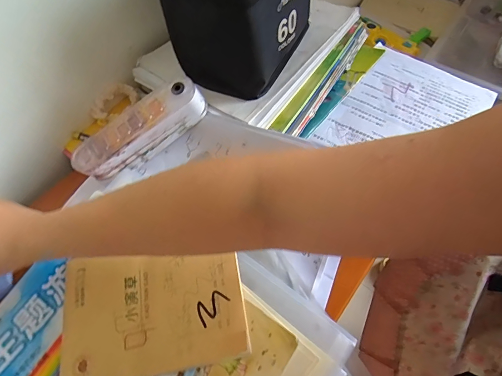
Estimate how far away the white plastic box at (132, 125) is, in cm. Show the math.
Endpoints: (76, 171), (199, 89)
Physical size ≈ 18.2 cm
Size in the image = √((199 - 76)² + (171 - 89)²) = 148 px
Focal length ≈ 340 px
Distance = focal length × physical size / size in the image = 340 × 18.2 / 148 = 41.8 cm
